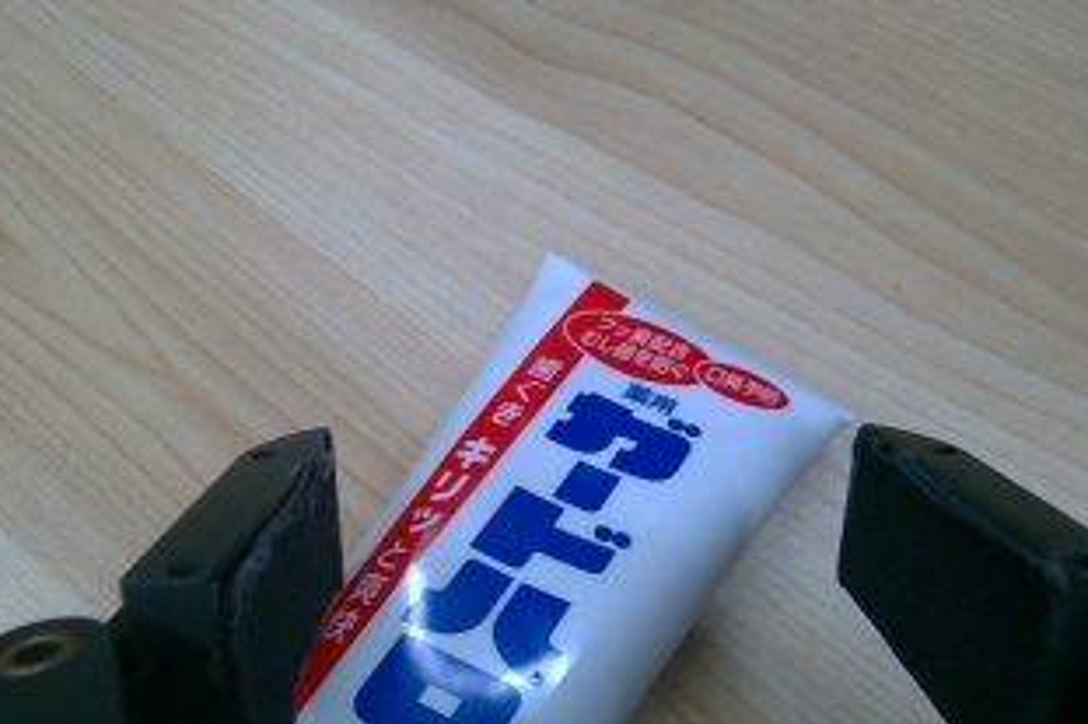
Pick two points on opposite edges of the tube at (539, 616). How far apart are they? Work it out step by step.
Physical span ≈ 4.5 cm
Edge pixels: (384, 515), (648, 687)
Span in the image = √((648 - 384)² + (687 - 515)²) = 315 px
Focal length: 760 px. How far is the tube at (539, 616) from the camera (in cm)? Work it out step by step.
Distance from the camera = focal length × physical span / span in the image = 760 × 4.5 / 315 = 10.9 cm
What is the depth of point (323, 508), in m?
0.09
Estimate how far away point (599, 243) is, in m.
0.16
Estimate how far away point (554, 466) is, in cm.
11.4
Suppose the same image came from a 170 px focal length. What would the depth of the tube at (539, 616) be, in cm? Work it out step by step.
Distance from the camera = focal length × physical span / span in the image = 170 × 4.5 / 315 = 2.4 cm
